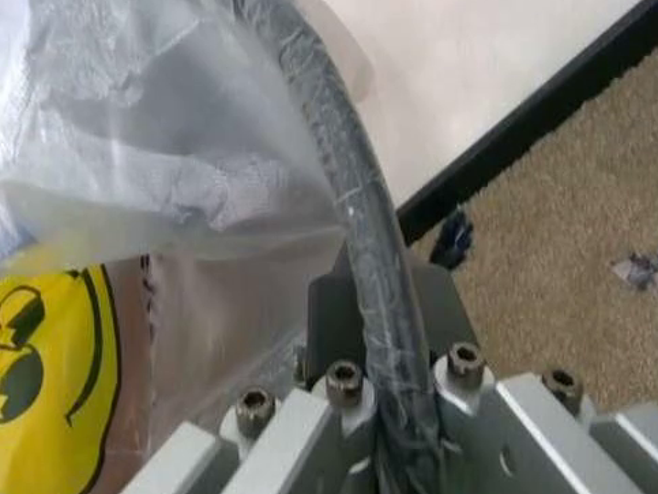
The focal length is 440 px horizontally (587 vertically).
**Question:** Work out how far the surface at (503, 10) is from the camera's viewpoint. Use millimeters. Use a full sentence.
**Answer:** The distance from the camera to the surface at (503, 10) is 406 millimeters.

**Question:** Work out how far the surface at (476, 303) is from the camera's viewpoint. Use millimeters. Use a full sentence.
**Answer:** The distance from the camera to the surface at (476, 303) is 481 millimeters.

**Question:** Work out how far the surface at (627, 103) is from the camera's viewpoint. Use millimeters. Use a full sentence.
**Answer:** The distance from the camera to the surface at (627, 103) is 443 millimeters.

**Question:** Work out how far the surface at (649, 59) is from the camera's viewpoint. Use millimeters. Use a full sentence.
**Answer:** The distance from the camera to the surface at (649, 59) is 441 millimeters.

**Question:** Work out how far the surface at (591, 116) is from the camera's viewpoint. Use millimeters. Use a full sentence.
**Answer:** The distance from the camera to the surface at (591, 116) is 461 millimeters.

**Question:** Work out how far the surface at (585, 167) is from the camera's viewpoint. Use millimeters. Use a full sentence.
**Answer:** The distance from the camera to the surface at (585, 167) is 450 millimeters.

